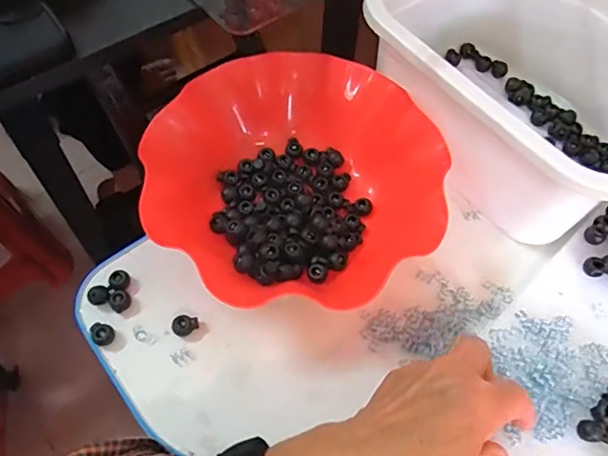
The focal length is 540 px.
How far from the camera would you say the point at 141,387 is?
37.8cm

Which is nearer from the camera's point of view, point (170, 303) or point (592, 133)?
point (170, 303)

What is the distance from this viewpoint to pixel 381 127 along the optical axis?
44.4 cm

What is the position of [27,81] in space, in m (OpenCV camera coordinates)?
(-0.202, -0.107, 0.389)

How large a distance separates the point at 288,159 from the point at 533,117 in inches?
9.41

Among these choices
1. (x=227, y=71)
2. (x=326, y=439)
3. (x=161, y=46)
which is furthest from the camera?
(x=161, y=46)

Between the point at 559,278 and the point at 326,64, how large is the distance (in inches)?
10.14

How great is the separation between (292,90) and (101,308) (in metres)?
0.238

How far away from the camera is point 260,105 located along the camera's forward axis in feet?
1.546

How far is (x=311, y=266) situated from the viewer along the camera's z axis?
407mm

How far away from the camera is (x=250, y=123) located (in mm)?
476

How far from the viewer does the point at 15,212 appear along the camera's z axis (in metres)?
0.918

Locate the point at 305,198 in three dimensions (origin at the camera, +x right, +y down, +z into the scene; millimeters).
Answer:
(1, -24, 437)

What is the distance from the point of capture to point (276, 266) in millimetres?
388

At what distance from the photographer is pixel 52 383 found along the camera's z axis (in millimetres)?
1047

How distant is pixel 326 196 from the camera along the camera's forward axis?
451 mm

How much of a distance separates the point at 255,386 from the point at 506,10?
407mm

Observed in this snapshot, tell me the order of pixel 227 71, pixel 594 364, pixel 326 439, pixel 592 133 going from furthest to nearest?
pixel 592 133 → pixel 227 71 → pixel 594 364 → pixel 326 439

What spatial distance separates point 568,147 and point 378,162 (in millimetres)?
185

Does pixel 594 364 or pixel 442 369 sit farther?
pixel 594 364

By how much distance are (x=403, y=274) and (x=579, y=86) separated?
249 mm

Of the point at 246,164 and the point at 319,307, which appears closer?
the point at 319,307

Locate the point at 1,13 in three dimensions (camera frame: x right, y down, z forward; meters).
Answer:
(-0.225, -0.159, 0.397)
